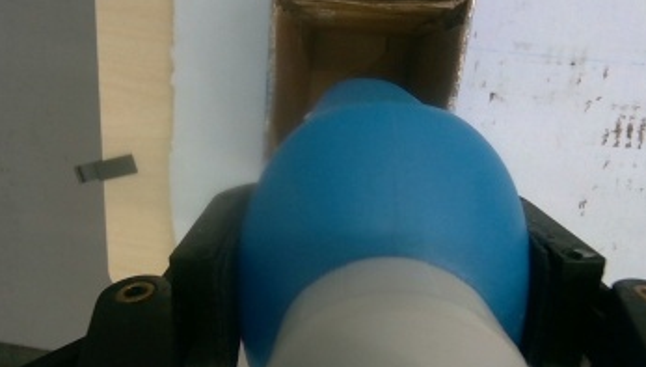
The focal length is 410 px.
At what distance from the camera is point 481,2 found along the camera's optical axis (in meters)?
0.36

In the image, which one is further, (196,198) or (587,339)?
(196,198)

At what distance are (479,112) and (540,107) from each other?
57 millimetres

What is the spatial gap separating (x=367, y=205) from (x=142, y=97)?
401 millimetres

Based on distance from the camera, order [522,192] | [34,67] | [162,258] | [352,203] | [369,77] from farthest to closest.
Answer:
[34,67] → [162,258] → [522,192] → [369,77] → [352,203]

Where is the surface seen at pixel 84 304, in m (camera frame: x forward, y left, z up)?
(1.198, 0.712, -0.362)

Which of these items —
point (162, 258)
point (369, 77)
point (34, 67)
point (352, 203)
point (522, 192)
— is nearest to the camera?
point (352, 203)

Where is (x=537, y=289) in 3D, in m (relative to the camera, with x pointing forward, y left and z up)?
(0.079, -0.042, -0.021)

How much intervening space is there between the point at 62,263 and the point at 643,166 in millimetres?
1345

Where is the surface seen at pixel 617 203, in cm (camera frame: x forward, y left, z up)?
(39.8, -29.3, -2.0)

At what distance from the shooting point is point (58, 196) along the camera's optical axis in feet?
3.65

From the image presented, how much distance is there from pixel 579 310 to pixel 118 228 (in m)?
0.47

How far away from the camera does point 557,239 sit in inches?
3.14

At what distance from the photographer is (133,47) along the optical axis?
1.310ft

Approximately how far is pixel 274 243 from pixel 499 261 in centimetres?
4.2

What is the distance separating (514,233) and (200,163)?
0.37m

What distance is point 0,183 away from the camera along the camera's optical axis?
1.11 meters

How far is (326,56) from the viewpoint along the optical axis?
37.4cm

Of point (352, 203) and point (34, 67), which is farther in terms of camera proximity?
point (34, 67)

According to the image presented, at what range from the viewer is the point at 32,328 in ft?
4.03

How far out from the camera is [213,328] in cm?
7.4

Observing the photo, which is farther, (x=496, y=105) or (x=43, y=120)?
(x=43, y=120)

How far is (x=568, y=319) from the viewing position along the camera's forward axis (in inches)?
2.94
